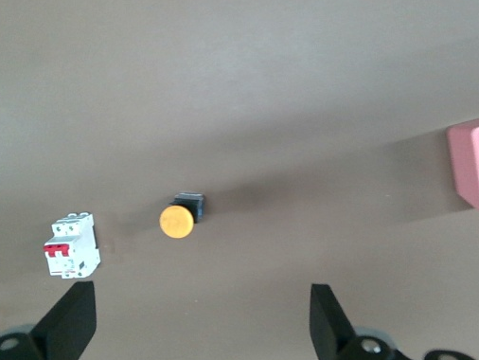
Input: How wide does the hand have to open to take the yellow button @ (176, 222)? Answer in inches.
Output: Looks like 1.5 in.
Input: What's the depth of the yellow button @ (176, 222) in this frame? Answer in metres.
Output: The depth is 0.426 m.
